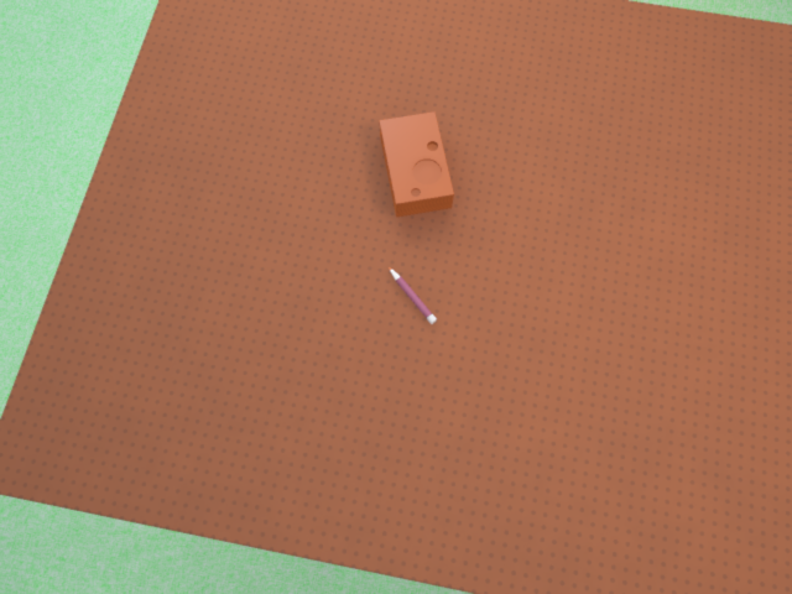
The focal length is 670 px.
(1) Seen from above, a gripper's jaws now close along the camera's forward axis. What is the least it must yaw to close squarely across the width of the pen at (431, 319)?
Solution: 52 degrees
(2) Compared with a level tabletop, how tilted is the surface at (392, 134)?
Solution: 0 degrees
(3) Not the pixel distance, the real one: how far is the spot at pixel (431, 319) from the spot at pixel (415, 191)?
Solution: 17.1 cm
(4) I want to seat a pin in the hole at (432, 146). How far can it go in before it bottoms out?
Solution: 0.7 cm
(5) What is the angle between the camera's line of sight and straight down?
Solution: 19 degrees
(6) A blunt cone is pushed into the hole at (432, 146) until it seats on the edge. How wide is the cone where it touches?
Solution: 1.5 cm
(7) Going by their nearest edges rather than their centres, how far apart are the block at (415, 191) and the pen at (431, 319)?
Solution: 7.4 cm
